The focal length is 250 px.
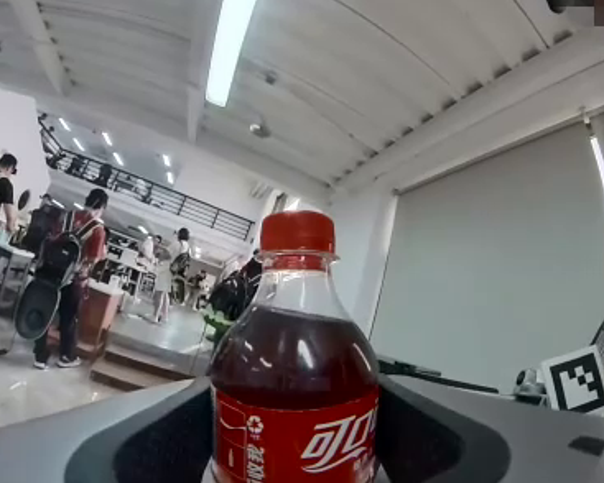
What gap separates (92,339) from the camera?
1808mm

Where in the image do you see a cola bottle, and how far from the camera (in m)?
(293, 434), 0.070 m

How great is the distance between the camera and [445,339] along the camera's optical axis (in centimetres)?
144.3

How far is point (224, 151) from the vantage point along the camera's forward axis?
2.869 m

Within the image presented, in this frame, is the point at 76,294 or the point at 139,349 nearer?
the point at 76,294

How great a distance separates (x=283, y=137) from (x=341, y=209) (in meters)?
1.071

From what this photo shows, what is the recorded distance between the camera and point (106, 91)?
2271 mm

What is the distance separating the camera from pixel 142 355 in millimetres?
2180

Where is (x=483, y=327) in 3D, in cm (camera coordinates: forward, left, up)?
(124.8, -107.4, -49.6)

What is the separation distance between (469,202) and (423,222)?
1.412 ft

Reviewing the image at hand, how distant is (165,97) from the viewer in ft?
7.623

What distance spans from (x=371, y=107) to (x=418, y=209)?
0.967 meters

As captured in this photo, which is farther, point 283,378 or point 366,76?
point 366,76

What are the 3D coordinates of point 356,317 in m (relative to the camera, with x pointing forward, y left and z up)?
(2.066, -0.472, -0.657)

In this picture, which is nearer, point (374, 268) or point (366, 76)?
point (366, 76)

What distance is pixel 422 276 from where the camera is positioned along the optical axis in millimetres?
1819

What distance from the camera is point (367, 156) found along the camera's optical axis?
8.467 ft

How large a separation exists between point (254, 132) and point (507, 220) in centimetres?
202.4
